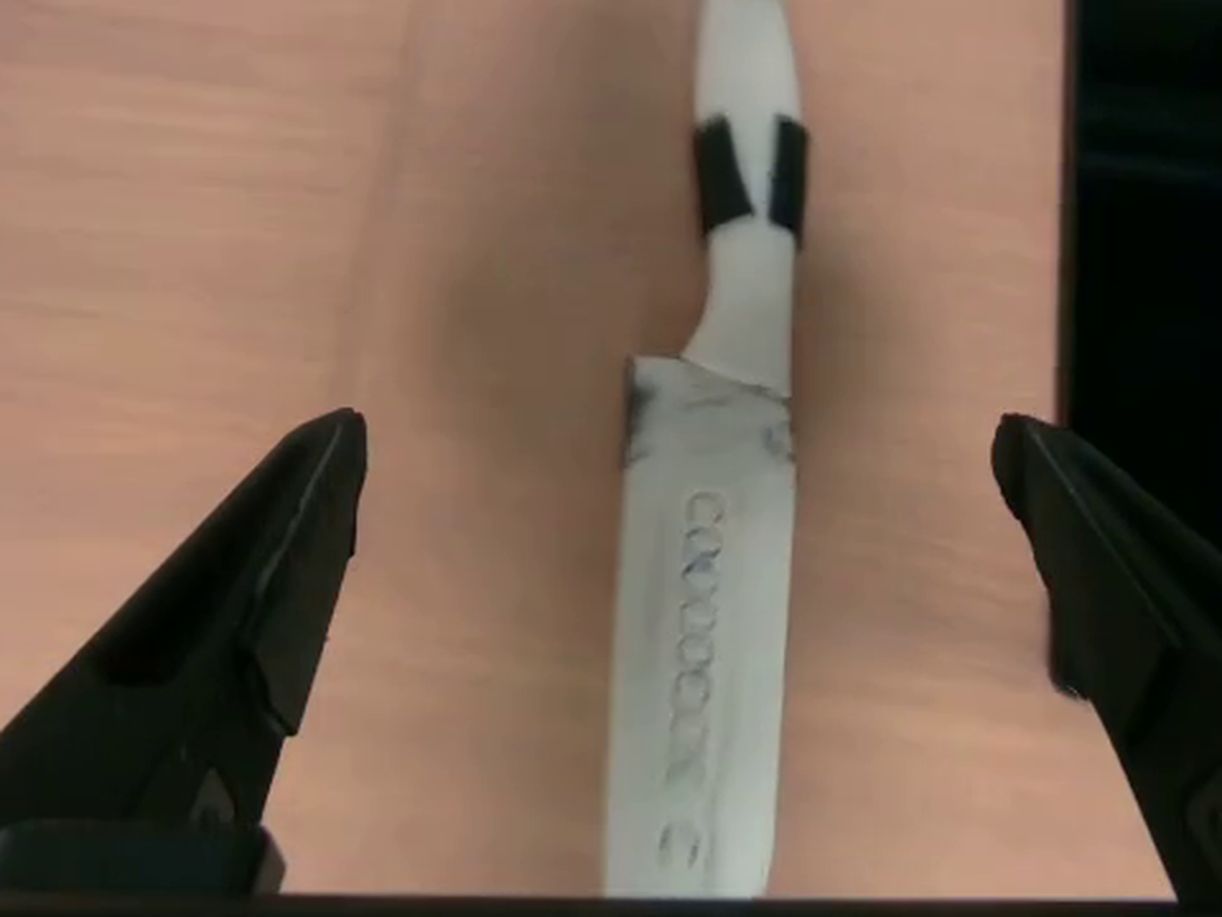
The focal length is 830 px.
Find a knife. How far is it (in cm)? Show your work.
Position in the image: (721, 599)
Endpoints: (626, 444), (794, 453)
Apparent size = √((794 - 626)² + (453 - 444)²) = 168 px
True size ≈ 4.6 cm
Distance = focal length · true size / apparent size = 830 · 4.6 / 168 = 22.7 cm
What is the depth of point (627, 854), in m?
0.208
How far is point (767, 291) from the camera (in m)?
0.232
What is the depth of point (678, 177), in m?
0.263
